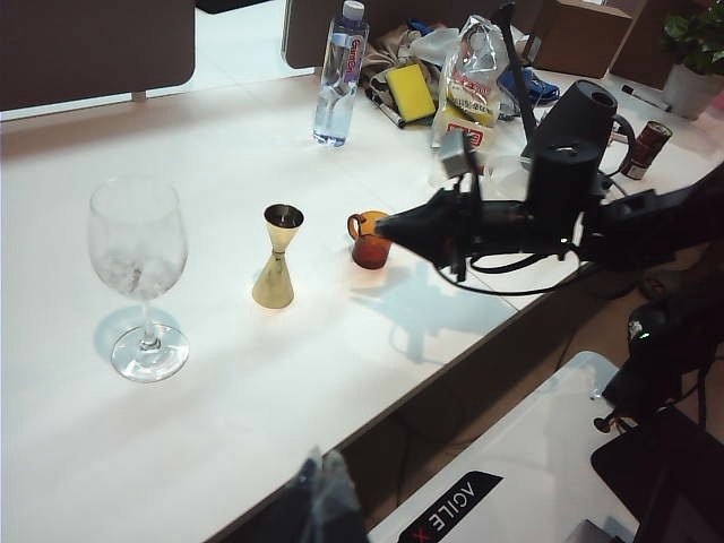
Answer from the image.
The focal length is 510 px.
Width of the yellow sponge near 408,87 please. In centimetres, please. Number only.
7.3

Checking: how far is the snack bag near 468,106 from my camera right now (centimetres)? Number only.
98.2

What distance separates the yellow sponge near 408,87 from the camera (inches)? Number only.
40.7

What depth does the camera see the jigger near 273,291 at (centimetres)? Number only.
61.8

